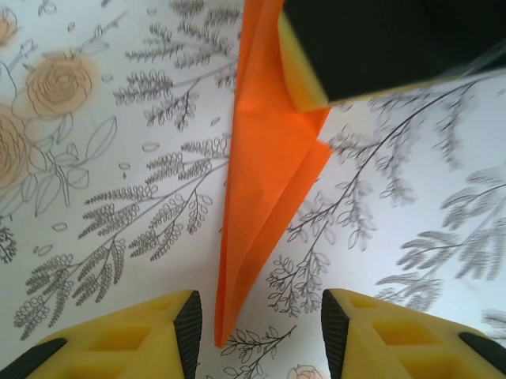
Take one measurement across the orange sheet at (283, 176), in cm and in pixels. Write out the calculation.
True span ≈ 3.6 cm
Endpoints: (228, 171), (314, 179)
Span in pixels = sqrt((314 - 228)^2 + (179 - 171)^2) = 86 px
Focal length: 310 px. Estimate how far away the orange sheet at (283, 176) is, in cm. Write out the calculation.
Distance from the camera = focal length * true span / span in pixels = 310 * 3.6 / 86 = 13.0 cm
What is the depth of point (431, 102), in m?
0.141
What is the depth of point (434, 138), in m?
0.138
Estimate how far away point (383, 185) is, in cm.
13.3
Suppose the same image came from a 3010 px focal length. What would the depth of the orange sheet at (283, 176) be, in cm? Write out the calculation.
Distance from the camera = focal length * true span / span in pixels = 3010 * 3.6 / 86 = 126.0 cm
